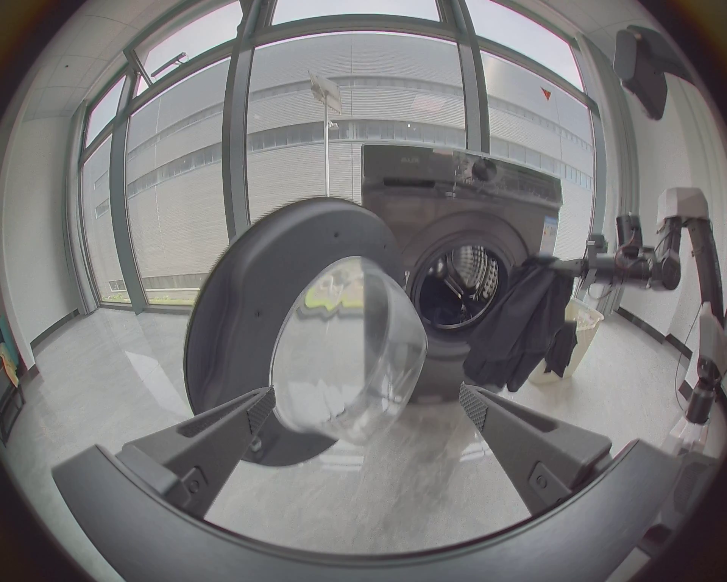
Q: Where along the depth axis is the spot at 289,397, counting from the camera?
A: About 0.210m.
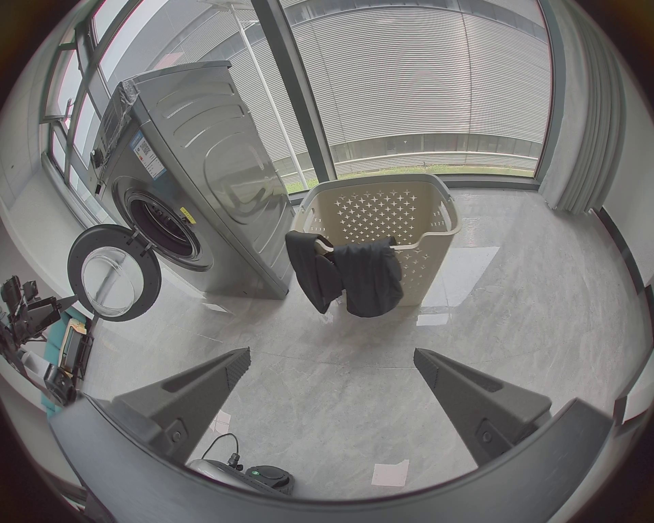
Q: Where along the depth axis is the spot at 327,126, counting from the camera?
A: About 0.795m.
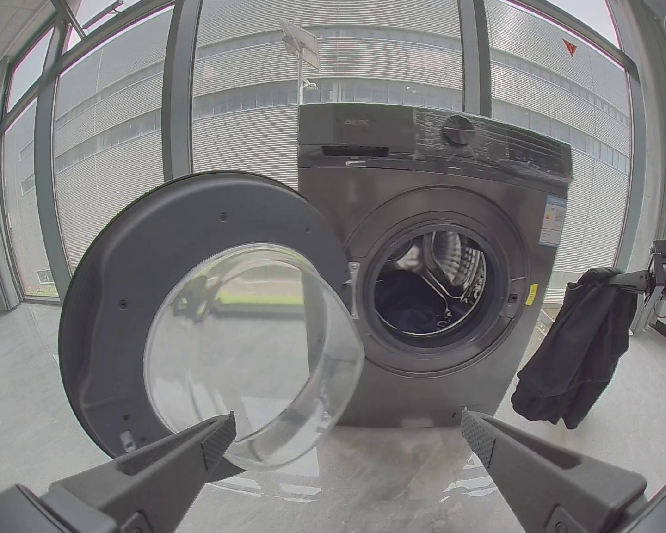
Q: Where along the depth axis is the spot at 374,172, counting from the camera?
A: About 0.426m.
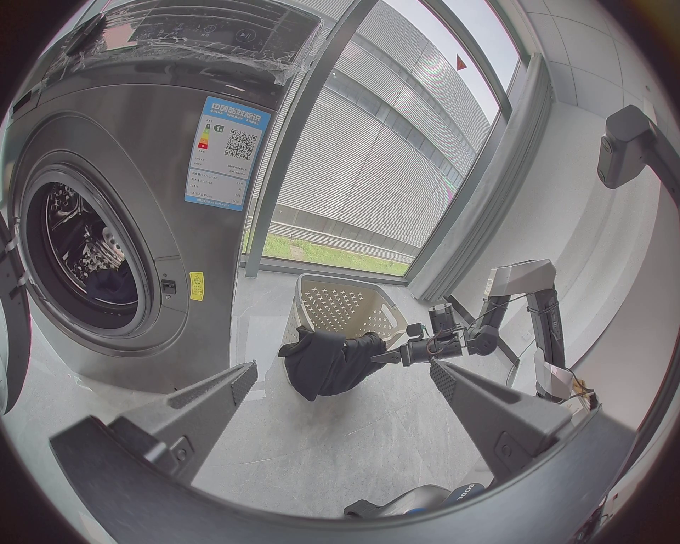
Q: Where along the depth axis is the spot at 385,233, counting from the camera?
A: About 1.379m.
